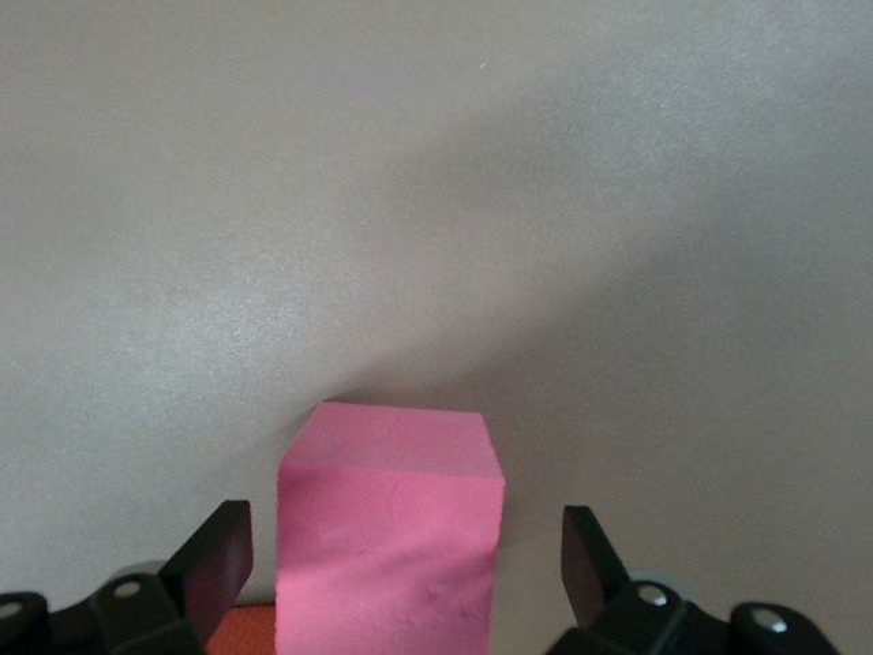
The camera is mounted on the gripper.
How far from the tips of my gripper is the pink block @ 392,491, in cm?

3.2 centimeters

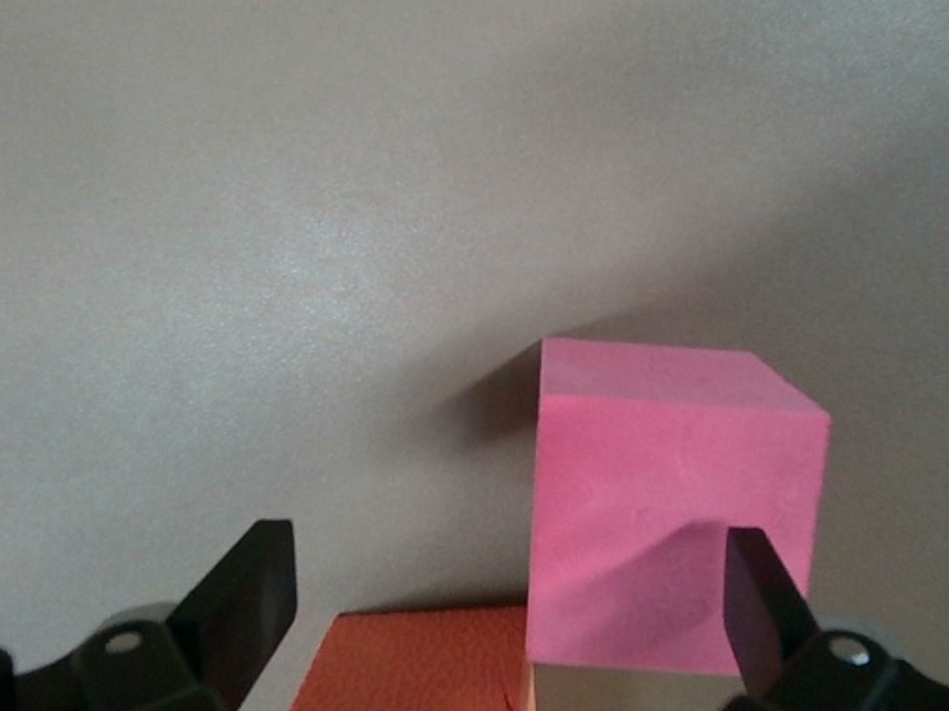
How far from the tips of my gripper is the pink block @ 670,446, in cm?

4.7 centimeters

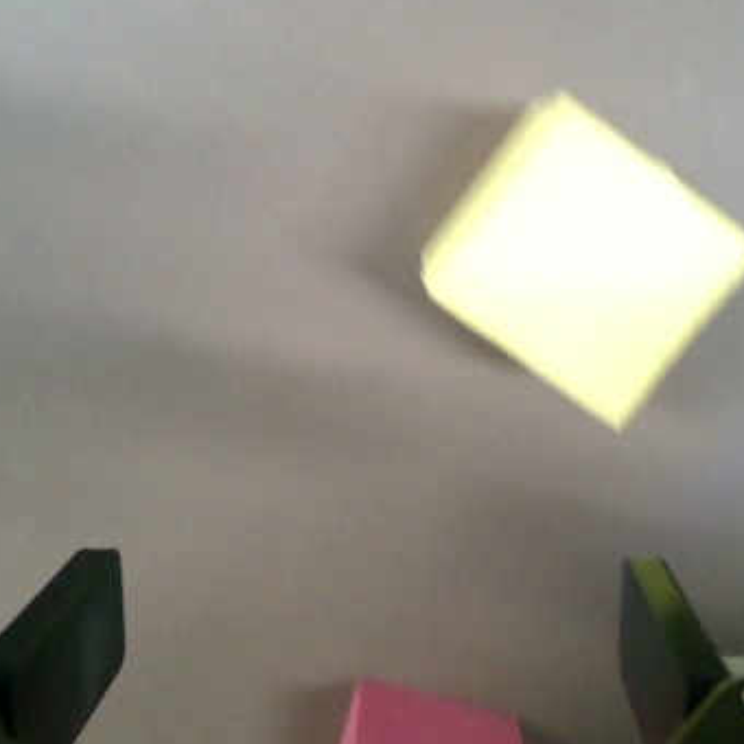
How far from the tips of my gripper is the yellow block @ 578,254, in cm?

9.9 centimeters

